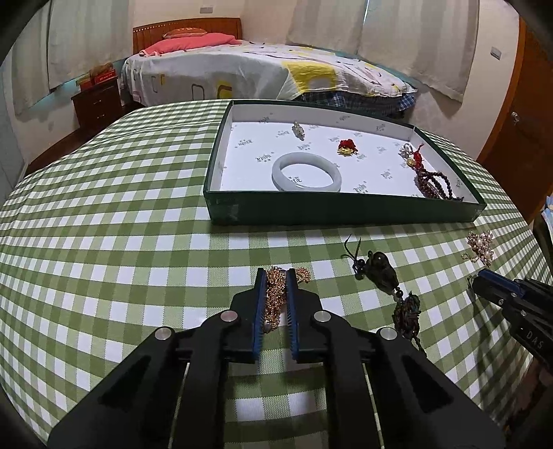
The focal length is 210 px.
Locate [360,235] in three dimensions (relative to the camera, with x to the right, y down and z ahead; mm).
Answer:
(70, 10, 169)

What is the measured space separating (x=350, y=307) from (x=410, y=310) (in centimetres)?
4.5

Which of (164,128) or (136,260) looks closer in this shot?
(136,260)

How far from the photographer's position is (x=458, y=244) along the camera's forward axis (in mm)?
173

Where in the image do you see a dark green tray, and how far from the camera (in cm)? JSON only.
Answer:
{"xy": [342, 211], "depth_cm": 15.8}

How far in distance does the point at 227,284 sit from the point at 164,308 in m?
0.045

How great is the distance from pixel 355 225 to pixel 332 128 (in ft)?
0.650

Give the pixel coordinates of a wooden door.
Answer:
[518,114]

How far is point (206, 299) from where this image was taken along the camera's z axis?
0.400 ft

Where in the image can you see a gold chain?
(275, 297)

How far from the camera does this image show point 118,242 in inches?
5.46

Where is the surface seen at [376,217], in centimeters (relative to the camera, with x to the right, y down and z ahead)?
(8.6, -0.5, 17.0)

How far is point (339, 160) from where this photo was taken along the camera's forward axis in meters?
0.241

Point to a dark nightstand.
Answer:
(97, 104)

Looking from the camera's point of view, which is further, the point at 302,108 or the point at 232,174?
the point at 302,108

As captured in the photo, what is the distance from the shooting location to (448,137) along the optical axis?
1179mm

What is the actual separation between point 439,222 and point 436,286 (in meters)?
0.091

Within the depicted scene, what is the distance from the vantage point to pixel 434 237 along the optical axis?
0.575ft

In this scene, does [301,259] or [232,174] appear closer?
[301,259]

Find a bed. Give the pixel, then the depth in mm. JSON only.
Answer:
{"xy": [263, 73], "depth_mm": 443}

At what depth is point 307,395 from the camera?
88 millimetres

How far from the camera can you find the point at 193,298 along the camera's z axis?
0.122m

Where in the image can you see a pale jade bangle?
(307,172)
